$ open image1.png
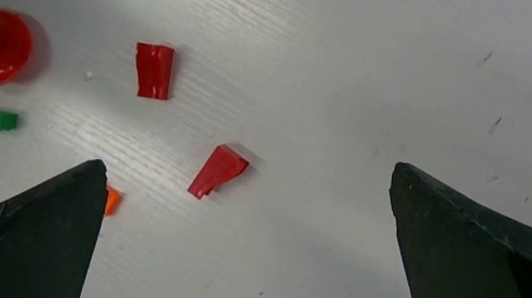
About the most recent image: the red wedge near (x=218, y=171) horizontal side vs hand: left
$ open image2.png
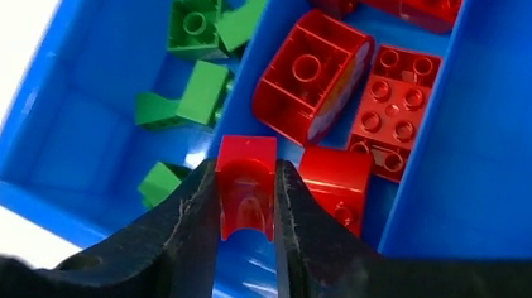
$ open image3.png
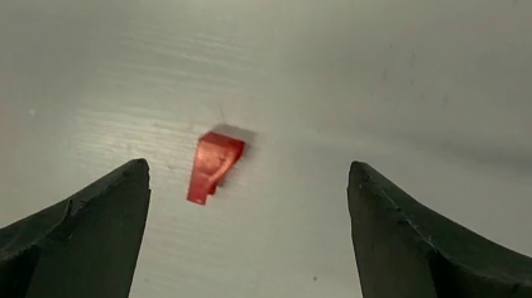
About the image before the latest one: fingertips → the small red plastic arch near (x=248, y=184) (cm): 0.6
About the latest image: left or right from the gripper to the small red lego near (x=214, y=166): left
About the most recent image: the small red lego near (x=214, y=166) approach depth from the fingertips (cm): 4.7
